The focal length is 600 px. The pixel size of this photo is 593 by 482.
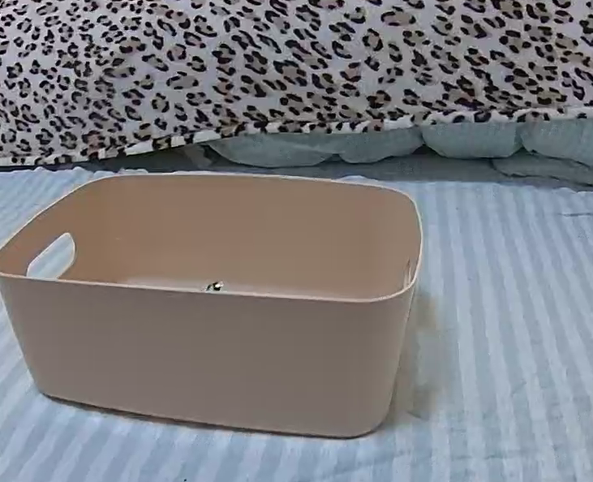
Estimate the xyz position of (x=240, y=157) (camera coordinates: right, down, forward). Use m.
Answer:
(-0.079, -0.120, 0.867)

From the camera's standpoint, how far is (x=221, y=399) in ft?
1.23

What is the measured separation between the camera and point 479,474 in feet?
1.14

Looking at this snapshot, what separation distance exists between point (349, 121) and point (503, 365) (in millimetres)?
434

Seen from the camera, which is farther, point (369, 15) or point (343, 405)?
point (369, 15)

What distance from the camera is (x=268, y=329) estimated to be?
1.131 ft

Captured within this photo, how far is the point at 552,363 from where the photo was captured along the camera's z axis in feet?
1.47

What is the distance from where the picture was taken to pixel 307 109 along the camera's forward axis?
78.9 cm

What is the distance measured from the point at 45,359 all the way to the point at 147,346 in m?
0.09

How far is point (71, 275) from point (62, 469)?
0.20 m

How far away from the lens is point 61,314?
36.8cm

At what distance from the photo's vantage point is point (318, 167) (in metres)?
0.87

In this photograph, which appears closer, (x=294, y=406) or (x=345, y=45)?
(x=294, y=406)

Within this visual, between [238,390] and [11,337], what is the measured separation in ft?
0.79

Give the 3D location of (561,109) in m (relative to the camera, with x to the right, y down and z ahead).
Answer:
(0.342, -0.183, 0.729)

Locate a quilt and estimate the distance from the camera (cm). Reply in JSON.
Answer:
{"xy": [534, 142], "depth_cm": 81.1}

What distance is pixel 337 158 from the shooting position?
0.90 m

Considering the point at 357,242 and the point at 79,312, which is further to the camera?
the point at 357,242
